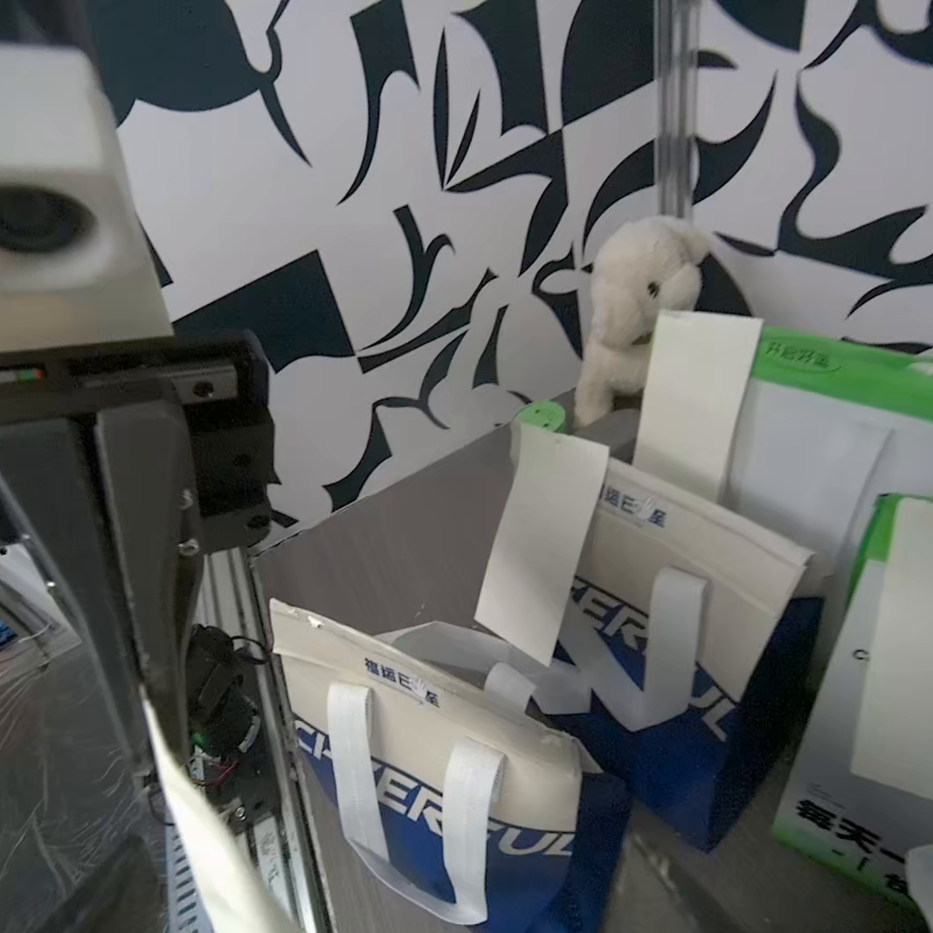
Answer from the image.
Input: What is the separation between the fingertips and the blue-and-white bag @ (479, 810)?
(A) 2.9 in
(B) 15.0 in
(C) 5.0 in
(D) 8.7 in
Output: (D) 8.7 in
